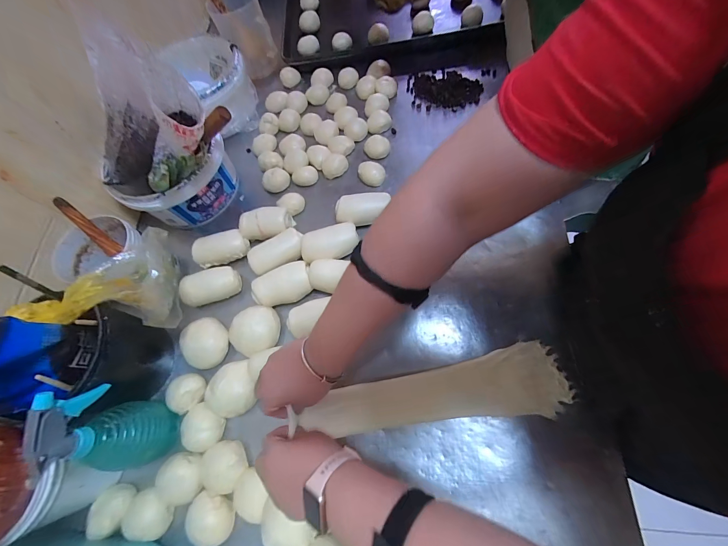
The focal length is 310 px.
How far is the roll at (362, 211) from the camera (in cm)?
54.1
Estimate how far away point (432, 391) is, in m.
0.403
